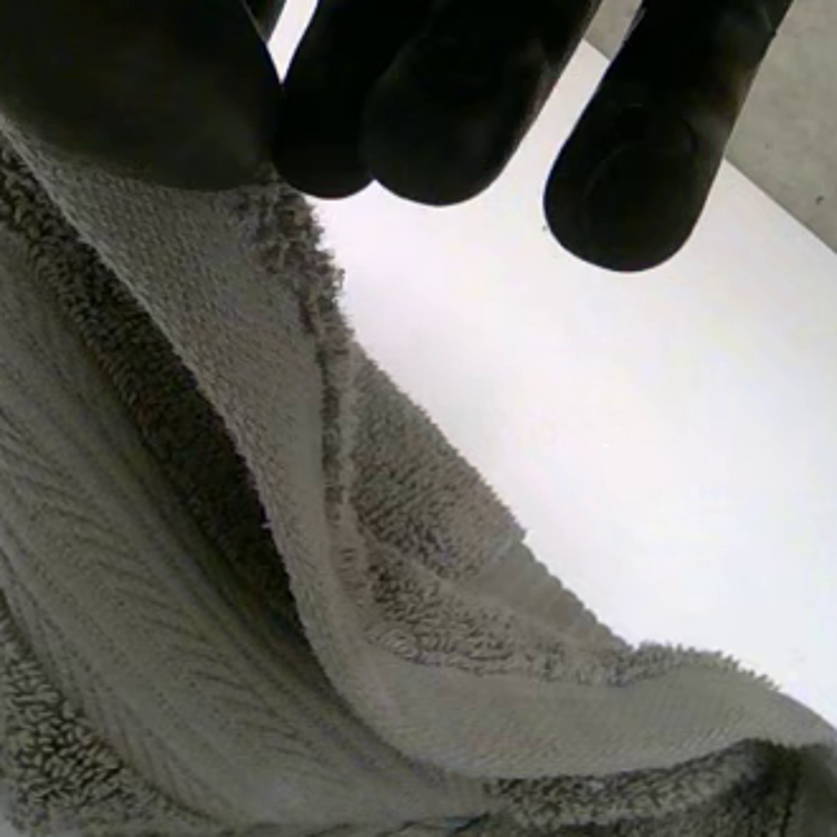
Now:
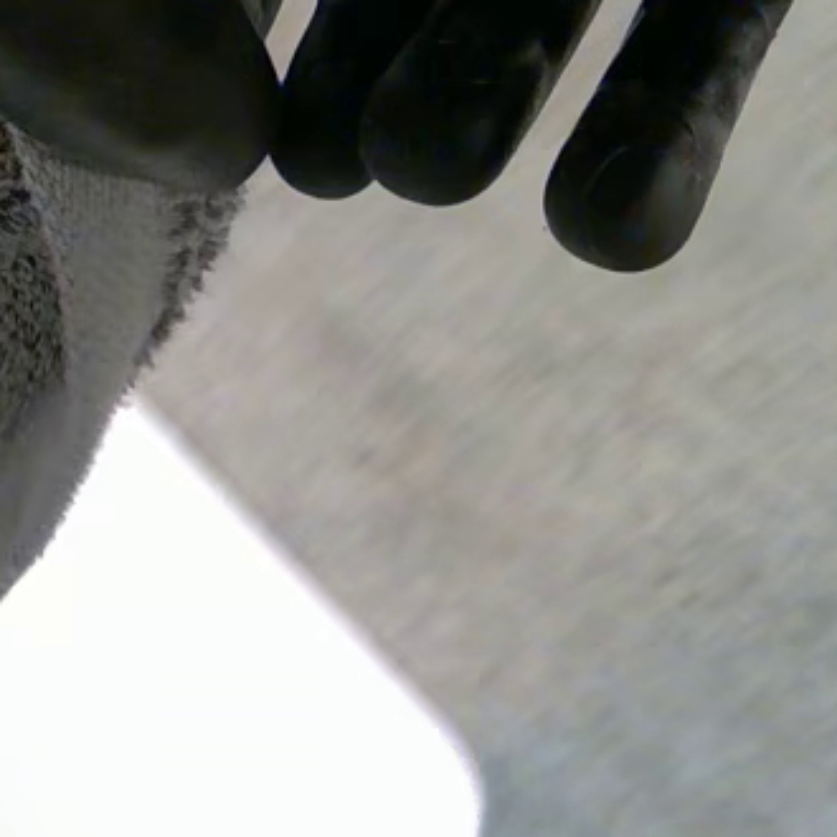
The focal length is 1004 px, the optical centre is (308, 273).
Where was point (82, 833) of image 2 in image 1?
[742, 510]
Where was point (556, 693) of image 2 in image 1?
out of view
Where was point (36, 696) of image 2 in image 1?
[643, 358]
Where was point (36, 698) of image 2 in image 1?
[644, 361]
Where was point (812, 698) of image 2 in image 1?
out of view
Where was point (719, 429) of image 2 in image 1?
out of view
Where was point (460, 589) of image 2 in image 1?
out of view
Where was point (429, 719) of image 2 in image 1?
out of view
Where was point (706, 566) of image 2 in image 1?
out of view
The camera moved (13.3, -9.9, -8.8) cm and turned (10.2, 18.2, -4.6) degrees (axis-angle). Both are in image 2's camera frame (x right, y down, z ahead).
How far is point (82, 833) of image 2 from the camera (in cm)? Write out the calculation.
In image 1: (742, 510)
Lens distortion: small
With the camera's turn undone = (742, 510) rotated by (-10.2, -18.2, 4.6) degrees = (387, 704)
Disparity in x = 387 - 82 = 305 px
Pixels from centre = 387 - 308 = 79 px
Depth = (focal length × move right - pixels from centre × move ahead) / disparity = (1004 × 13.3 - 79 × (-8.8)) / 305 = (13353.2 - (-695.2)) / 305 = 14048.4 / 305 = 46.1 cm
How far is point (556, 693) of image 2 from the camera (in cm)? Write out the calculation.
In image 1: out of view, so can't triangulate
Estimated depth ≈ 73.9 cm
